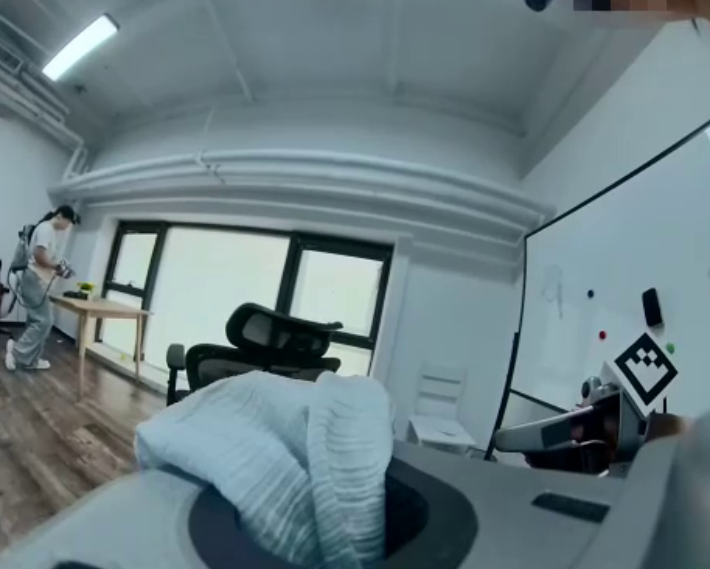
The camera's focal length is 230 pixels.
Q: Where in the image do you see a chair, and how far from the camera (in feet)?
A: <261, 342>, 2 ft
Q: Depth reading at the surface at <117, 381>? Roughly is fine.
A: 5 ft
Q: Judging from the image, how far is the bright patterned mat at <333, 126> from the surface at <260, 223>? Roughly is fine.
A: This photo doesn't show any bright patterned mat.
